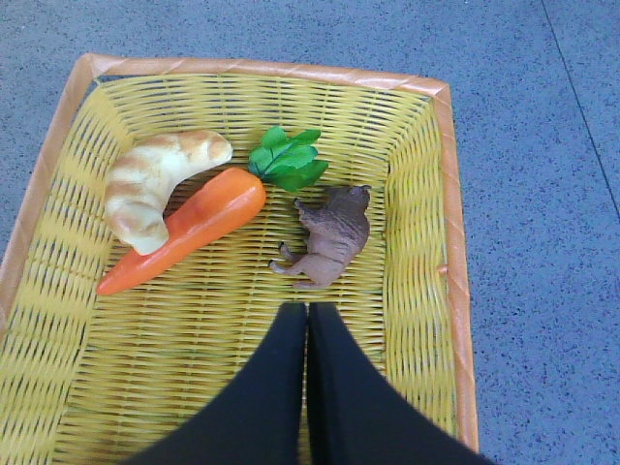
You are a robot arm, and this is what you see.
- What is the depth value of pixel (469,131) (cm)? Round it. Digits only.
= 43
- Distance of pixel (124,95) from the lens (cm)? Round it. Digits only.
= 37
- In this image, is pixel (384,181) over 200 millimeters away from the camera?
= Yes.
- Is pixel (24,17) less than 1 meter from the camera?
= Yes.
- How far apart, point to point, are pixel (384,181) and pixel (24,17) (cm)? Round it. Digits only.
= 38
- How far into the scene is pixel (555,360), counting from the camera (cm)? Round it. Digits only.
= 36
